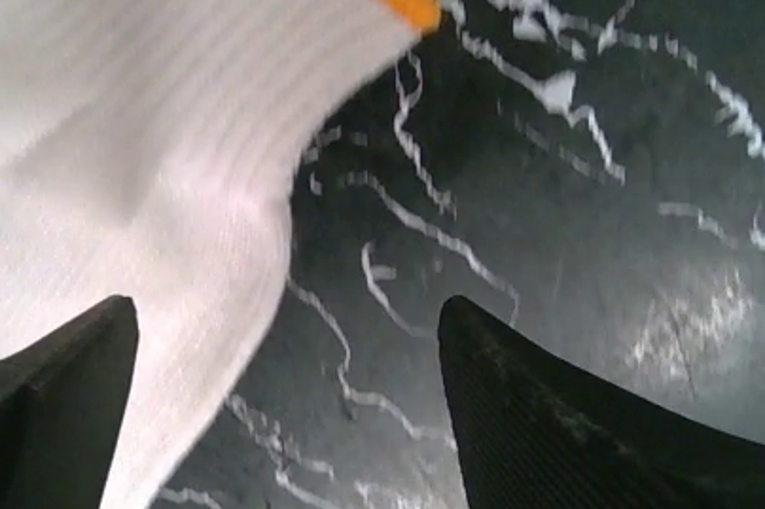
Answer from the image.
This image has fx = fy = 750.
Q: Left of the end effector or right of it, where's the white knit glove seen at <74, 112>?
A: left
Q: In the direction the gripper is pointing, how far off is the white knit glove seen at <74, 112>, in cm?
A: 4.7
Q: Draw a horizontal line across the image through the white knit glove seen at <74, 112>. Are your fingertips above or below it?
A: below
